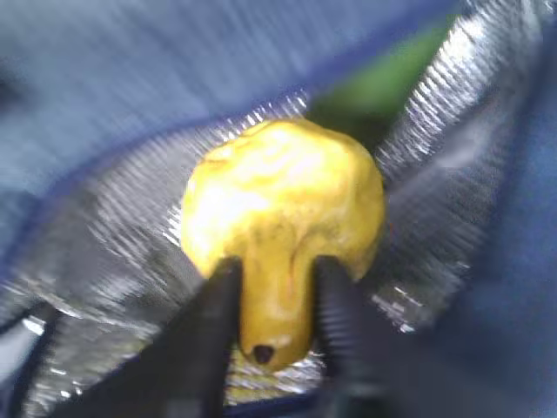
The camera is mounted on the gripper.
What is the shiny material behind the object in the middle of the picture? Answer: It is a crinkled silver lining, like the inside of an insulated bag.
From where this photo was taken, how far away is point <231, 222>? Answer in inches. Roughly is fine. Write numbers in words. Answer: five inches
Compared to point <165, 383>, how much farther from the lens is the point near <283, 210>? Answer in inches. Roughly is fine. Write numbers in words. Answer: two inches
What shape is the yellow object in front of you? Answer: It is round and bulbous at one end, with a narrower neck at the other.
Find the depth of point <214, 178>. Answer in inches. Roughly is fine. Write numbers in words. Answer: five inches
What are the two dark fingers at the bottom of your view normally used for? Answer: Gripping and holding things
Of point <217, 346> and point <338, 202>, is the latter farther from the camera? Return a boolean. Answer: true
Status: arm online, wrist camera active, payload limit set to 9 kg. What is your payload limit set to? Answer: 9 kg
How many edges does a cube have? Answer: Twelve edges
